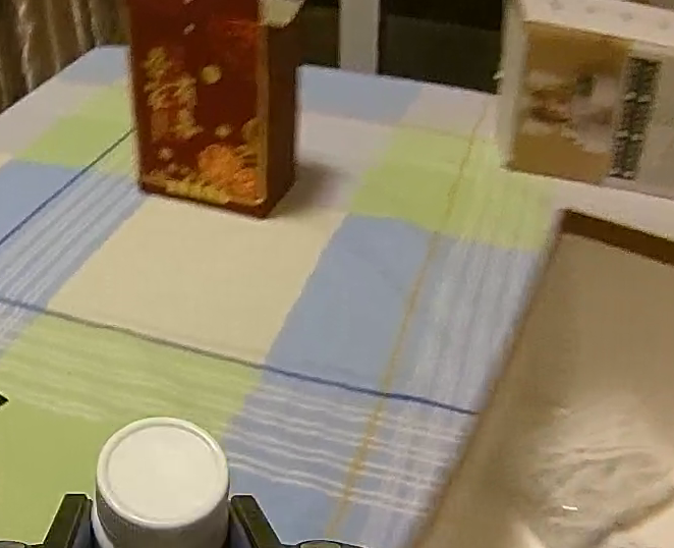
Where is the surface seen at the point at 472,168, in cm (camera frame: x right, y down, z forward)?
(11.7, -8.9, 63.7)

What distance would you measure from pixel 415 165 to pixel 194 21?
0.764 ft

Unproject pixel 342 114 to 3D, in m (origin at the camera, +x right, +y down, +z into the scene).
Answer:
(0.009, -0.149, 0.710)

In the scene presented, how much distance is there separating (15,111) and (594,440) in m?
0.598

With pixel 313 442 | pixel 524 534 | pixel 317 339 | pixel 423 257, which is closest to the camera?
pixel 524 534

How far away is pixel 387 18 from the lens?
1824 mm

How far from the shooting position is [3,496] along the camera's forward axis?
0.326 meters

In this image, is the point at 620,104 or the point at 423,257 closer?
the point at 423,257

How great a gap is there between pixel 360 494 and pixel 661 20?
50.5cm

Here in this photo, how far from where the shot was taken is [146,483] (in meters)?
0.117

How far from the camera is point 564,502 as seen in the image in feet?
1.089

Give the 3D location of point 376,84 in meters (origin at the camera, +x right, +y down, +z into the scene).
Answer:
(0.046, -0.196, 0.778)

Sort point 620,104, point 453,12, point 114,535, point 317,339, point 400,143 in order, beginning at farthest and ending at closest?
point 453,12, point 400,143, point 620,104, point 317,339, point 114,535

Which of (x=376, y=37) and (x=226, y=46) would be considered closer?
(x=226, y=46)

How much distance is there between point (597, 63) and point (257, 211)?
0.298 m

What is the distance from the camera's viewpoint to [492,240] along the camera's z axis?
0.548m

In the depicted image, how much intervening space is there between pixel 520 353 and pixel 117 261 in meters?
0.293

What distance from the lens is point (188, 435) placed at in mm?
125

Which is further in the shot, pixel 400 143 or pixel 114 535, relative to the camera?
pixel 400 143

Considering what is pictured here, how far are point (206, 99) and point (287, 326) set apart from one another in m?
0.170

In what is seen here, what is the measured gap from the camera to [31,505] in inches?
12.75

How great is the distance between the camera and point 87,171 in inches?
23.35

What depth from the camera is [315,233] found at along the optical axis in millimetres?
537
